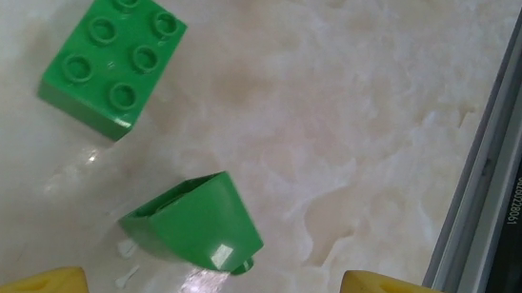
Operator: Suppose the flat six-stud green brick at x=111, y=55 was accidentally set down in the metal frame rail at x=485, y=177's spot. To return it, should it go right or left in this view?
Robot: Left.
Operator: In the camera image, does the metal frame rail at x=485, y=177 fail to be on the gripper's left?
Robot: Yes.
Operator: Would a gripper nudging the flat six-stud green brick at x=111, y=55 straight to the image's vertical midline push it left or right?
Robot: Right.
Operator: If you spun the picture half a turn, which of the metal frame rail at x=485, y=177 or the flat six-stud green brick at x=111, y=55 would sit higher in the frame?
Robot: The metal frame rail.
